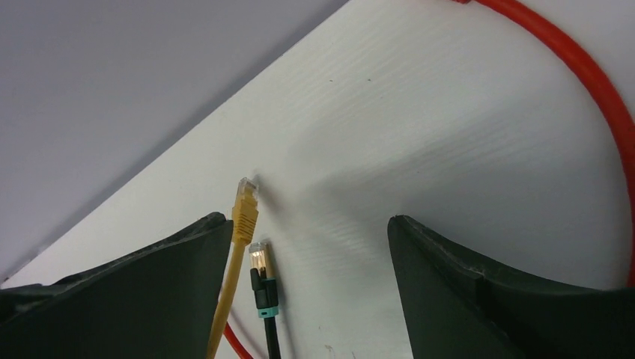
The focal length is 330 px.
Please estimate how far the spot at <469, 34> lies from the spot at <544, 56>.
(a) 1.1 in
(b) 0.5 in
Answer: a
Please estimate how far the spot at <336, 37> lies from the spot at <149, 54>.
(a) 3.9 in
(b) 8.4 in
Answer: a
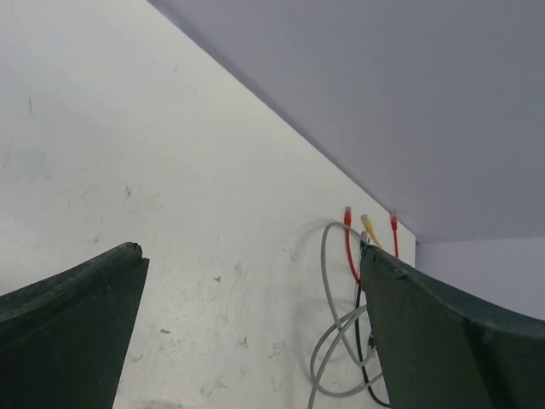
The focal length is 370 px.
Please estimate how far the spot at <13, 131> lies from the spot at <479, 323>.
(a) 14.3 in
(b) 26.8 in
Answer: a
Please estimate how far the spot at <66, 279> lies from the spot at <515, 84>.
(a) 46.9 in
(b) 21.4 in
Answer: b
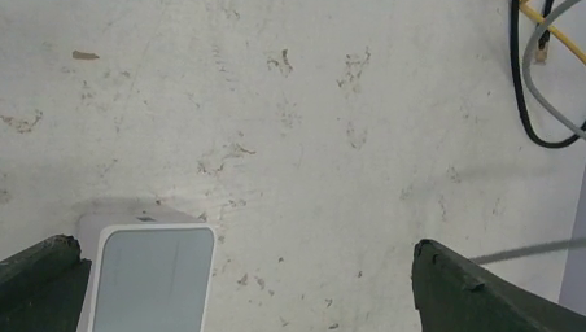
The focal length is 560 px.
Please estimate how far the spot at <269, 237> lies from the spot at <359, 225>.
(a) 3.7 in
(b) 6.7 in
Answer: a
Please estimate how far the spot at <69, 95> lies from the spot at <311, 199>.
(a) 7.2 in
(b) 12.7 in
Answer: a
